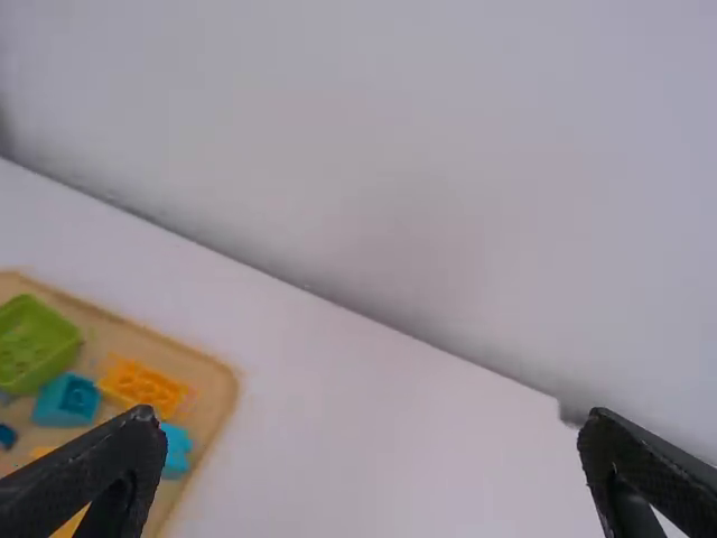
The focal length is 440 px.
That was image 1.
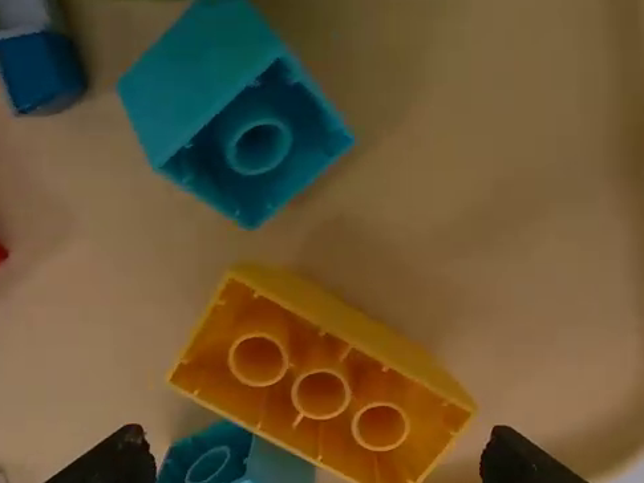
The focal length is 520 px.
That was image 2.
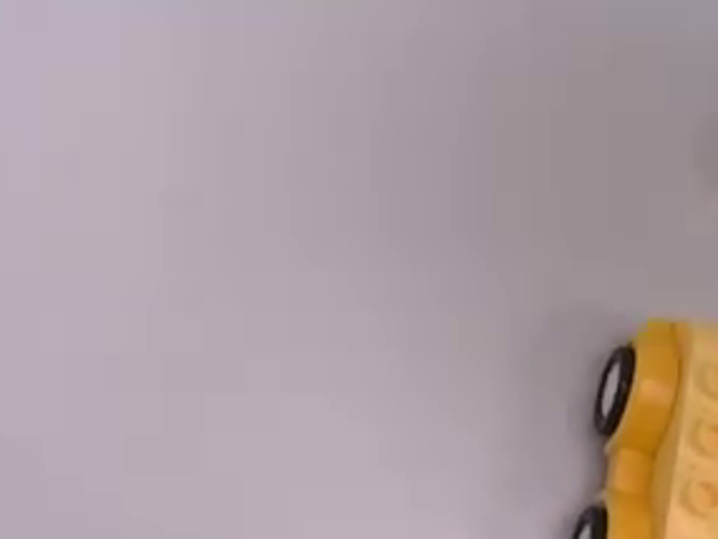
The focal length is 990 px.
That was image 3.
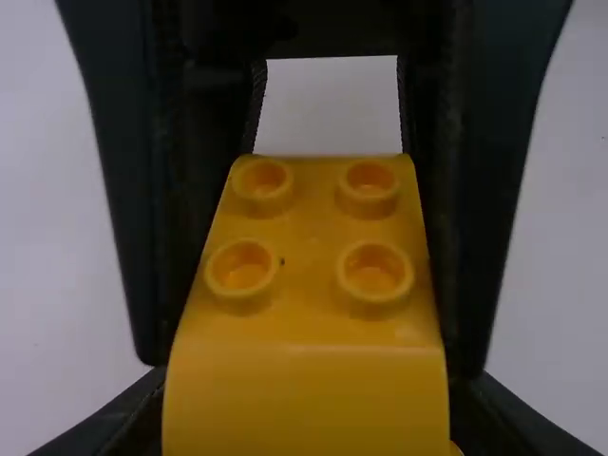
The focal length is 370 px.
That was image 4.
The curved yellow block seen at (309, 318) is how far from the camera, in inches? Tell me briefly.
Around 1.9 inches.
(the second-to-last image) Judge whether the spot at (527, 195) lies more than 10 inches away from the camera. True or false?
true
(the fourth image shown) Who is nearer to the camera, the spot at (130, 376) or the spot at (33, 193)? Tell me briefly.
The spot at (130, 376) is nearer.
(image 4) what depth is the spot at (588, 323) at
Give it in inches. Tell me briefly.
About 4.4 inches from the camera.
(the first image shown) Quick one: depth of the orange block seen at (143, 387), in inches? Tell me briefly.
Around 14.1 inches.
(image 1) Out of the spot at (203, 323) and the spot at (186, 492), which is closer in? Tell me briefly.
The spot at (186, 492), it seems.
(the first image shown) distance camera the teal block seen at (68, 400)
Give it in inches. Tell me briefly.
The camera is 13.1 inches from the teal block seen at (68, 400).
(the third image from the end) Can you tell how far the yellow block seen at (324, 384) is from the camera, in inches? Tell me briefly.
Its depth is about 4.6 inches.
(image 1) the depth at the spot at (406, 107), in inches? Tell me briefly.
15.0 inches or so.
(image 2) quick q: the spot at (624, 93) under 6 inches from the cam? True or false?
true
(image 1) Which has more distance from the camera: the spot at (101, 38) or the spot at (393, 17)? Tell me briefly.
The spot at (101, 38) is the more distant one.
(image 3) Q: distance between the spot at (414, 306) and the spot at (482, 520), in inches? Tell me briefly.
2.7 inches or so.
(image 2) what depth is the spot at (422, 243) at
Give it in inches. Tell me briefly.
The camera is 5.1 inches from the spot at (422, 243).
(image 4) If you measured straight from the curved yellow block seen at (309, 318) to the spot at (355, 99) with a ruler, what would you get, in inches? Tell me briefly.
Best guess: 6.6 inches.
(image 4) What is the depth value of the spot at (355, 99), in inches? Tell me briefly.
Its depth is about 7.6 inches.
